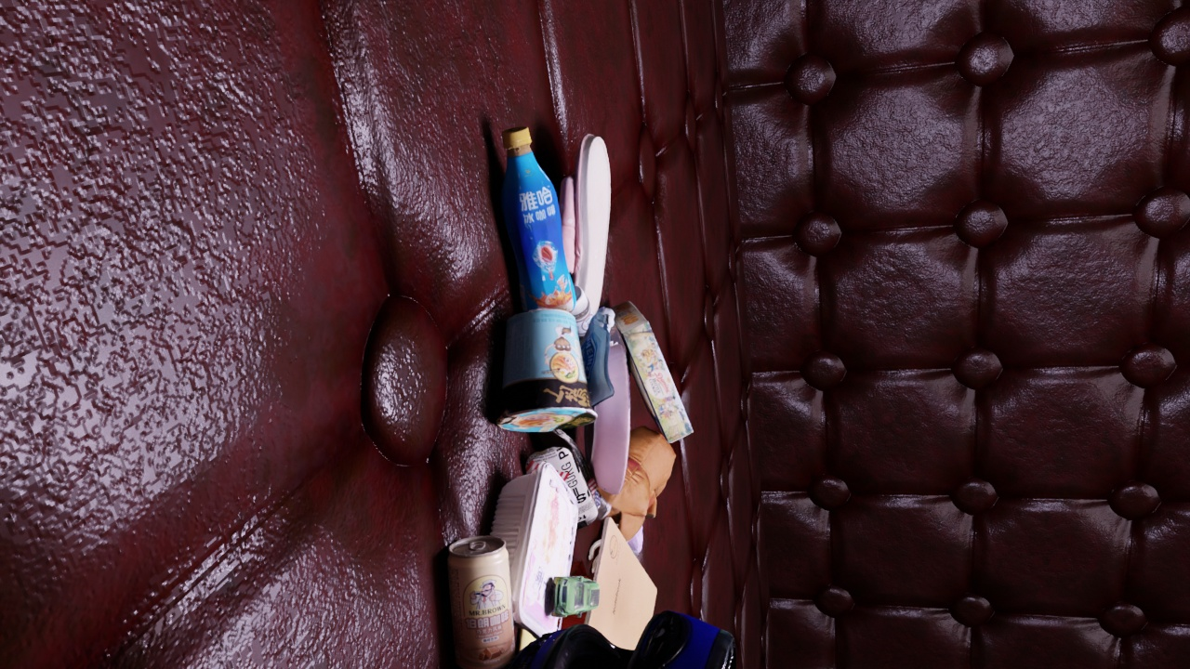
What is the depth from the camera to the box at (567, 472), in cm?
106.5
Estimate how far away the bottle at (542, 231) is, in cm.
96.8
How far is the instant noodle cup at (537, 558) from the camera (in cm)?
93.3
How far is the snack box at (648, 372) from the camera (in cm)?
128.0
